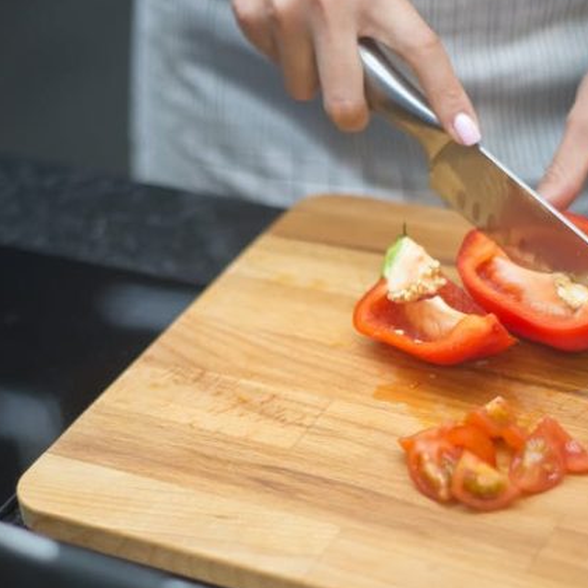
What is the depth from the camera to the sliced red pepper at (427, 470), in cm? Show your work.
Opposite edges: (437, 426), (437, 503)
Actual span parallel to the image plane ≈ 4.9 cm
Apparent span = 503 − 426 = 77 px
Focal length ≈ 1460 px
Depth = focal length × actual span / apparent span = 1460 × 4.9 / 77 = 92.9 cm
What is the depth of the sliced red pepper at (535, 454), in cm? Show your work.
Opposite edges: (538, 421), (538, 494)
Actual span parallel to the image plane ≈ 4.6 cm
Apparent span = 494 − 421 = 73 px
Depth = focal length × actual span / apparent span = 1460 × 4.6 / 73 = 92.0 cm
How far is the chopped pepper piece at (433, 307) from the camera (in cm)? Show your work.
Opposite edges: (392, 243), (503, 351)
Actual span parallel to the image plane ≈ 11.5 cm
Apparent span = √((503 − 392)² + (351 − 243)²) = 155 px
Depth = focal length × actual span / apparent span = 1460 × 11.5 / 155 = 108.3 cm
